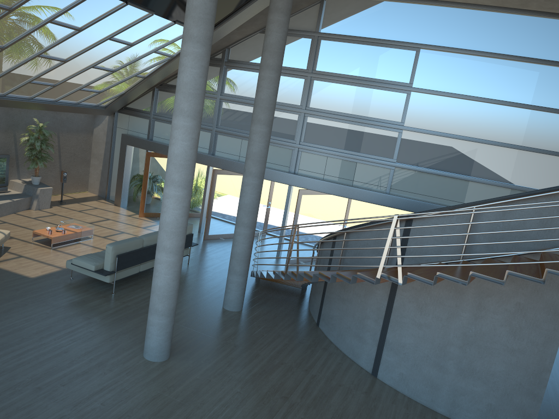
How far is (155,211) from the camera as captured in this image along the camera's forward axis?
1473 cm

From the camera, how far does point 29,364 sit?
6.31 m

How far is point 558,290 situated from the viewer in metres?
5.95

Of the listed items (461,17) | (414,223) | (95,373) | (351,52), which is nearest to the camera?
(95,373)

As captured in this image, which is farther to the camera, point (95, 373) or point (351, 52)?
point (351, 52)

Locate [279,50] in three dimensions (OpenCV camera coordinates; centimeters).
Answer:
(0, -267, 812)

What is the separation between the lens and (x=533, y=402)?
622cm

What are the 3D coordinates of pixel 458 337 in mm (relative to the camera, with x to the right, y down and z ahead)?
(2434, 1751, 6592)

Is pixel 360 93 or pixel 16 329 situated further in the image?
pixel 360 93

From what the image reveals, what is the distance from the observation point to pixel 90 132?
52.7 ft

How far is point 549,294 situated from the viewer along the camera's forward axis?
5999 mm

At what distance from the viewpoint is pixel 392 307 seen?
23.8ft

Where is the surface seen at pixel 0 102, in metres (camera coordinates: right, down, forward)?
(-6.76, -2.60, 11.74)

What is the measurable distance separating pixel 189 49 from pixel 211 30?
1.26 ft

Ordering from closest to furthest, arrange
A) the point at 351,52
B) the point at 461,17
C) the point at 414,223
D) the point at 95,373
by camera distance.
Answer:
the point at 95,373 < the point at 414,223 < the point at 461,17 < the point at 351,52

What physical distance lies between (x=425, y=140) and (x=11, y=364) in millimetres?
9252

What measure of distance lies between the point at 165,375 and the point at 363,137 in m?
7.42

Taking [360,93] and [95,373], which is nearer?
[95,373]

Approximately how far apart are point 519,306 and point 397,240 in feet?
6.33

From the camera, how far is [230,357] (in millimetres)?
7346

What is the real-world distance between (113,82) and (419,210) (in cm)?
856

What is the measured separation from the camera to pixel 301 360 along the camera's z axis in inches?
300

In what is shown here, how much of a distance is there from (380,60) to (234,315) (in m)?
6.78
